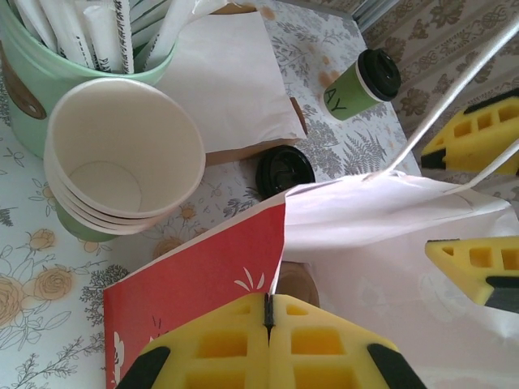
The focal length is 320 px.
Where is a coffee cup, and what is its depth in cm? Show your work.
Location: (352, 85)
Edges: (345, 71), (377, 102)
Apparent span = √((377 - 345)² + (102 - 71)²) = 45 px
Actual span ≈ 7.2 cm
Depth = focal length · actual span / apparent span = 320 · 7.2 / 45 = 51.2 cm
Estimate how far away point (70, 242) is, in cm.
28.6
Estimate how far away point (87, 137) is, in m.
0.228
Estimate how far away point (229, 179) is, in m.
0.407
